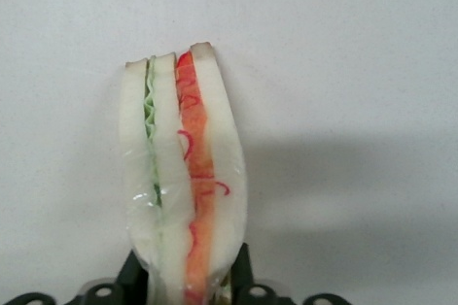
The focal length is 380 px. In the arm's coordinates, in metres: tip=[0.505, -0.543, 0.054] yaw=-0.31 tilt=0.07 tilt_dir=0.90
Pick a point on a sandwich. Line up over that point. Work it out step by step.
Sandwich: pixel (184, 185)
Going straight down, the gripper lands at: (193, 261)
Gap right in the picture ≈ -0.002 m
Gap up in the picture ≈ 0.038 m
Picture right, in the arm's axes = (cos(yaw), sin(yaw)) = (cos(-0.31), sin(-0.31)) = (0.952, -0.305)
Picture up, in the arm's axes = (-sin(yaw), cos(yaw)) = (0.305, 0.952)
Move = gap right · picture right + gap up · picture up = -0.002 · (0.952, -0.305) + 0.038 · (0.305, 0.952) = (0.010, 0.037) m
Target = tip + move = (0.505, -0.543) + (0.010, 0.037) = (0.515, -0.506) m
Length of the move = √(0.010² + 0.037²) = 0.038 m
Lined up already (within 0.02 m)? 0.038 ≥ 0.02, so no
